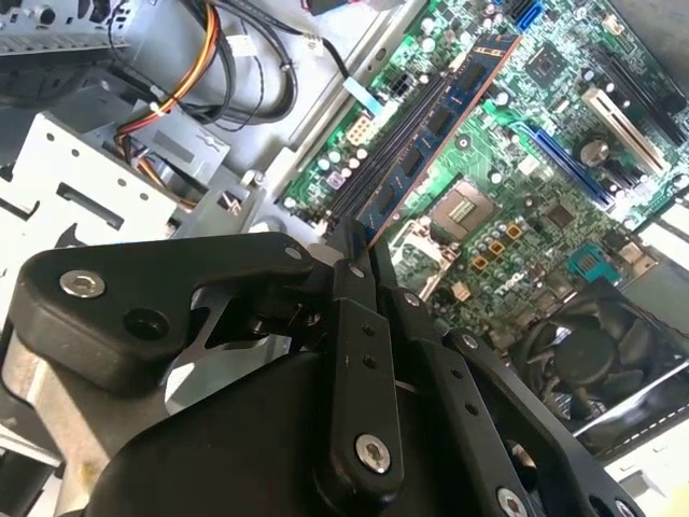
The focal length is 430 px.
how far between the ram seen at x=436, y=135 and the spot at pixel x=279, y=68 Answer: 7.7 in
Find out if the spot at pixel x=305, y=250 is farther than 10 in from the camera
Yes or no? Answer: No
The green motherboard seen at x=538, y=162 is how far from the spot at pixel x=634, y=203? Answer: 3.6 in
Tell me: the ram seen at x=436, y=135 or the green motherboard seen at x=538, y=162, which is nearer the camera? Answer: The ram
